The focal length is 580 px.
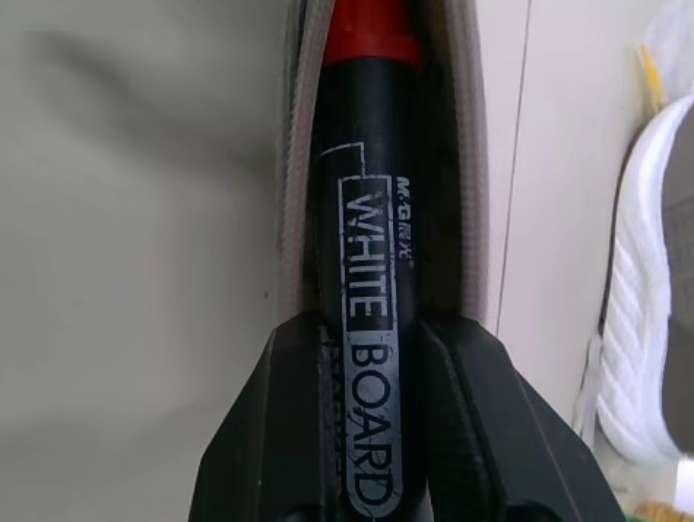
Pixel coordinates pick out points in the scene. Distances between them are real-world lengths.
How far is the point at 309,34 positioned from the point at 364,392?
0.185 feet

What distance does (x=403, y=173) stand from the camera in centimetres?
9.2

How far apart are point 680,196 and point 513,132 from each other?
158 millimetres

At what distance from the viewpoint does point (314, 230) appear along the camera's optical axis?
0.10 m

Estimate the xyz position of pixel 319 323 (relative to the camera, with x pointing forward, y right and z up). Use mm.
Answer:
(90, -4, -10)

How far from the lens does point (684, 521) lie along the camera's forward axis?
441 millimetres

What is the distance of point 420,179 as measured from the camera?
9.5cm

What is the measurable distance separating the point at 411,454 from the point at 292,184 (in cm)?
4.6

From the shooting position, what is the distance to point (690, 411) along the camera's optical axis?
350 mm

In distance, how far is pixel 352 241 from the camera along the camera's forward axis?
0.292ft

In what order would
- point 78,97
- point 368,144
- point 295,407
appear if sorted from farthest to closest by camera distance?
point 78,97
point 368,144
point 295,407

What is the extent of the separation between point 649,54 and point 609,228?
0.440 ft

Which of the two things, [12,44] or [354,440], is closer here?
[354,440]

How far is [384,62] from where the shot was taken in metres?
0.09

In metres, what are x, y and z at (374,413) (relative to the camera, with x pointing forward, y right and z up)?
(0.083, 0.004, -0.022)

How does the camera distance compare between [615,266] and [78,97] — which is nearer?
[78,97]

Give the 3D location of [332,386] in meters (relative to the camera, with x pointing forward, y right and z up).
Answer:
(0.084, -0.002, -0.019)

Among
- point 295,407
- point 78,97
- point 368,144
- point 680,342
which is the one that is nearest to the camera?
point 295,407

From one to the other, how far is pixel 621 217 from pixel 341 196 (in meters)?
0.35

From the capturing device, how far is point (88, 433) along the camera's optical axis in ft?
0.42

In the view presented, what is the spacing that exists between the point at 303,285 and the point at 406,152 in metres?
0.03

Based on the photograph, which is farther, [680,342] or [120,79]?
[680,342]

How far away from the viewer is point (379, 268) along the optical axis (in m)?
0.09
